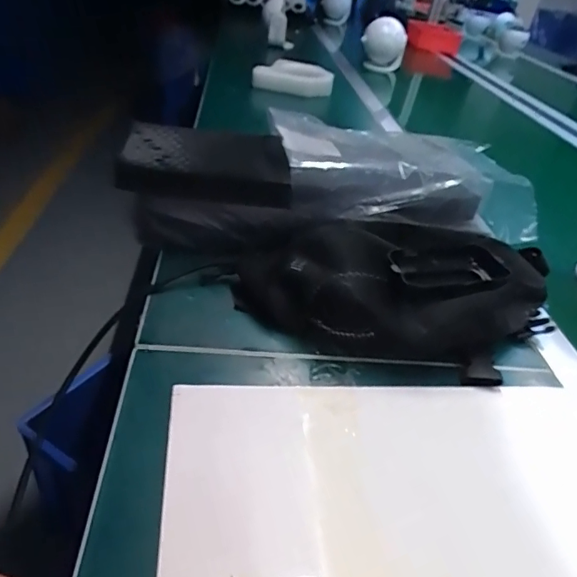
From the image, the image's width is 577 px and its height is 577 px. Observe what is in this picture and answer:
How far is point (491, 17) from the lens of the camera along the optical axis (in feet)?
7.513

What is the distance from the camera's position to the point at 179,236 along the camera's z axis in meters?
0.492

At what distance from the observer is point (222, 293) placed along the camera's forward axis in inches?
17.63

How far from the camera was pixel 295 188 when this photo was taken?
1.527 ft

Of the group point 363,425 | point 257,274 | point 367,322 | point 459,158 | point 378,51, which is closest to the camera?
point 363,425

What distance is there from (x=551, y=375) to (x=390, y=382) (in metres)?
0.150

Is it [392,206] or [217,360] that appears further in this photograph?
[392,206]

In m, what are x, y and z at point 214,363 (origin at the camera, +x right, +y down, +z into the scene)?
(-0.056, 0.057, 0.376)

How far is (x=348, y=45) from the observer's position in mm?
2360

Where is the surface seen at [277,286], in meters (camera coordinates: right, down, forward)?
(-0.010, -0.002, 0.426)

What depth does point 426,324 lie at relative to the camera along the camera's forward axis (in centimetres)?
41.3

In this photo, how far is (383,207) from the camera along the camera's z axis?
1.561 feet

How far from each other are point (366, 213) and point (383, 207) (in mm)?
17

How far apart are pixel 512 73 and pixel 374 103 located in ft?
3.132

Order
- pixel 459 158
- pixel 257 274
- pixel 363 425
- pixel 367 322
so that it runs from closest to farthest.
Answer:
1. pixel 363 425
2. pixel 367 322
3. pixel 257 274
4. pixel 459 158

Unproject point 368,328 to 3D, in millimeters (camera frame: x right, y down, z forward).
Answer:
(65, 32, 405)

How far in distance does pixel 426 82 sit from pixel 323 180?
72.31 inches

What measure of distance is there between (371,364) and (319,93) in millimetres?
824

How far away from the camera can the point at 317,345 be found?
40.1cm

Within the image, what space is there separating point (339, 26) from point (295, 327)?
6.217 feet

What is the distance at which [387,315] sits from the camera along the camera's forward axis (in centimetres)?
40.8

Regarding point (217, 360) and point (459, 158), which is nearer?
point (217, 360)

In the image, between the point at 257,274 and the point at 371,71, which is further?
the point at 371,71
